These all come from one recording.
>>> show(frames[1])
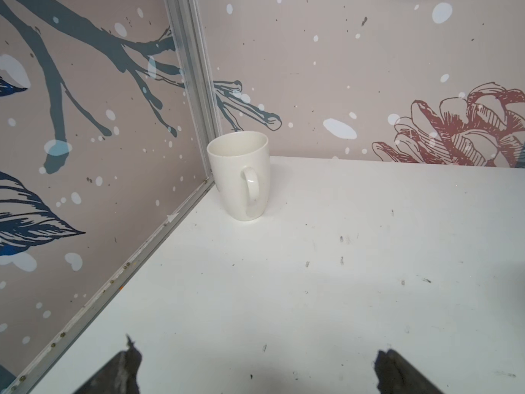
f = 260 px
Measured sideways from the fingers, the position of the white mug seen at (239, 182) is 20 mm to the left.
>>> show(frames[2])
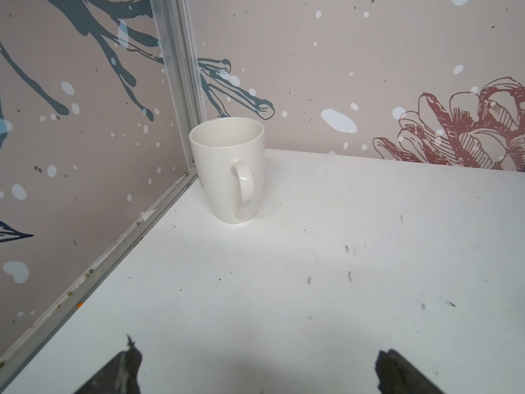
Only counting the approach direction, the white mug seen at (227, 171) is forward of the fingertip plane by 189 mm.
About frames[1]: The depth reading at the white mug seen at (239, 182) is 322 mm.
